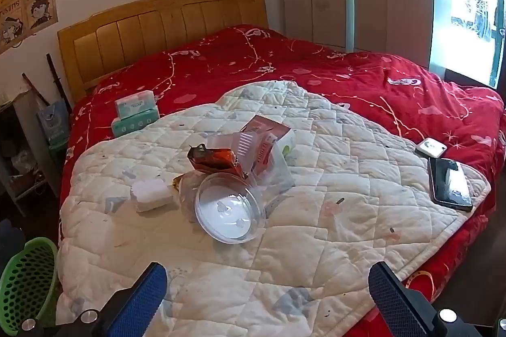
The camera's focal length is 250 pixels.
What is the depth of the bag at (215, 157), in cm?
33.0
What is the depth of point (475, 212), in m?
0.31
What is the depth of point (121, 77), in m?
1.29
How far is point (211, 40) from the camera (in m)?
1.57
